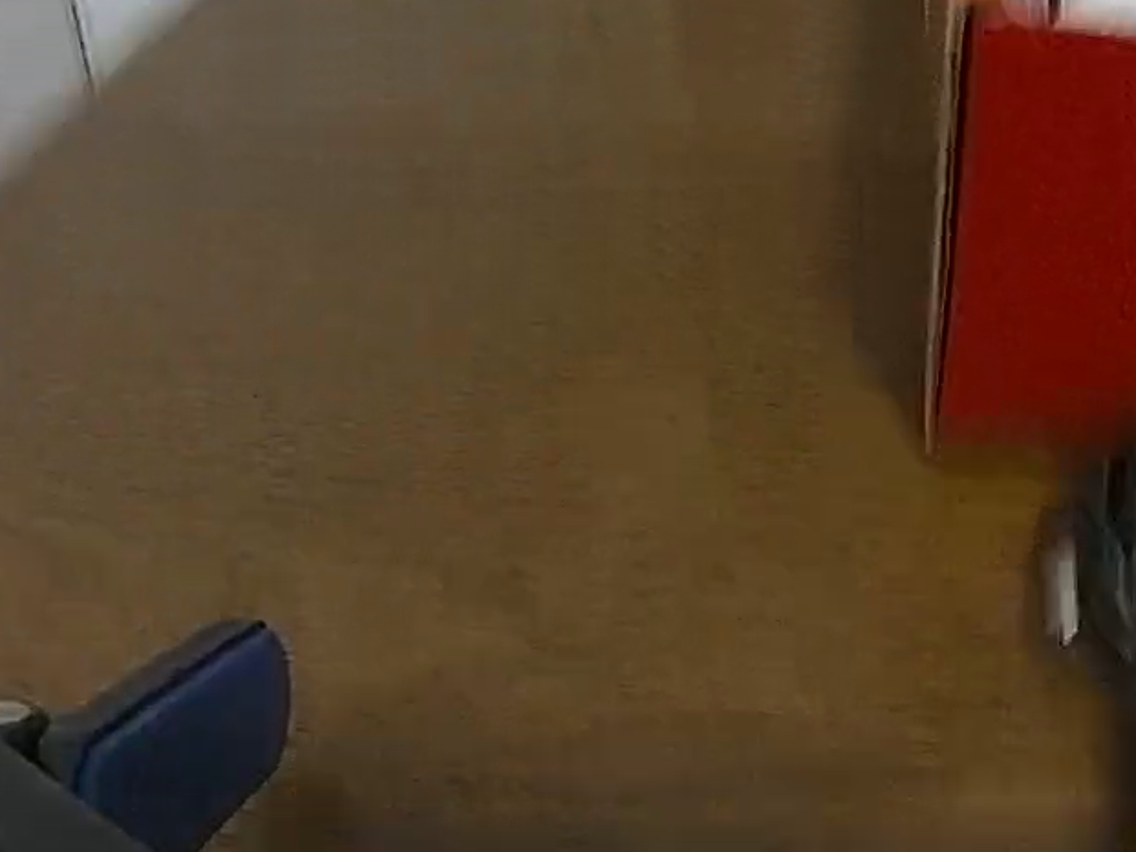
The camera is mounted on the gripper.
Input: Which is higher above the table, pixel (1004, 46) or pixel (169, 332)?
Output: pixel (1004, 46)
